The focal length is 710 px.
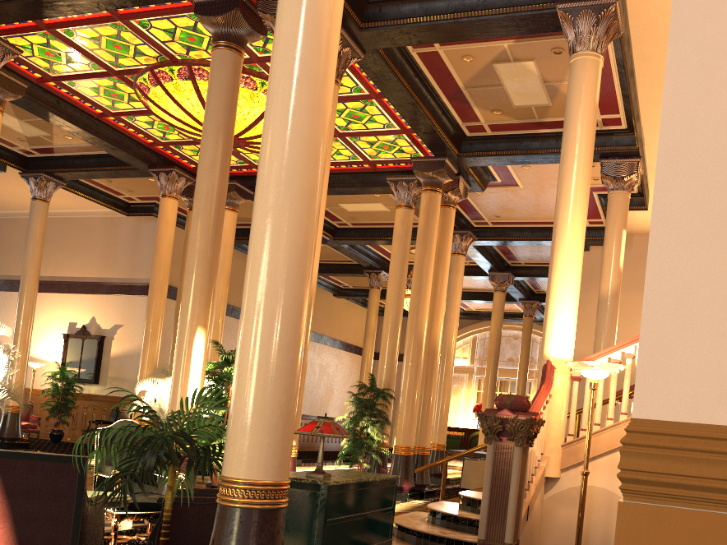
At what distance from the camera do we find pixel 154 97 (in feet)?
39.3

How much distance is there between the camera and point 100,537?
467cm

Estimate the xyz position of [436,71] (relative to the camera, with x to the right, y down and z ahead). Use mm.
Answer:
(1000, -2751, 10522)

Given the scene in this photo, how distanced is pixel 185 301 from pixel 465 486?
8858mm

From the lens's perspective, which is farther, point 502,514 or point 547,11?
point 547,11

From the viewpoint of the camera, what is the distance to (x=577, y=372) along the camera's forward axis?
284 inches

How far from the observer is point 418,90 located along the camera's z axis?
10.8m

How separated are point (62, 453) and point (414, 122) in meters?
10.3

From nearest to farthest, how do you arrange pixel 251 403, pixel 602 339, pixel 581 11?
pixel 251 403 → pixel 581 11 → pixel 602 339

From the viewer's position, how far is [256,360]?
3.73 m

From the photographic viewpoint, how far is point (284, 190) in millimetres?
3904

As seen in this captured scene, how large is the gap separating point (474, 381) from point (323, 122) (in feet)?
85.0

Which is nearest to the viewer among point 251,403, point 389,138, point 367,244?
point 251,403

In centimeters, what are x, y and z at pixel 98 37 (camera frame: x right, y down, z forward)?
(-363, -314, 1100)

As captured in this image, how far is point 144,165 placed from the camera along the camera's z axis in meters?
15.3

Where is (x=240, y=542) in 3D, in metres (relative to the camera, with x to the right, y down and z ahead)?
(-0.61, 1.35, 3.52)

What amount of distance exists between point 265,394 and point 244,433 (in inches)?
8.9

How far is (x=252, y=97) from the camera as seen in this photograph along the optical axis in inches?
451

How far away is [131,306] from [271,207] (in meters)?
16.8

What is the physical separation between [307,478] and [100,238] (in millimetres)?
17411

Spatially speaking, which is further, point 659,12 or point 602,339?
point 602,339

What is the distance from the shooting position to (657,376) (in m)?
1.65

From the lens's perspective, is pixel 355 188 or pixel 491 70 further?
pixel 355 188
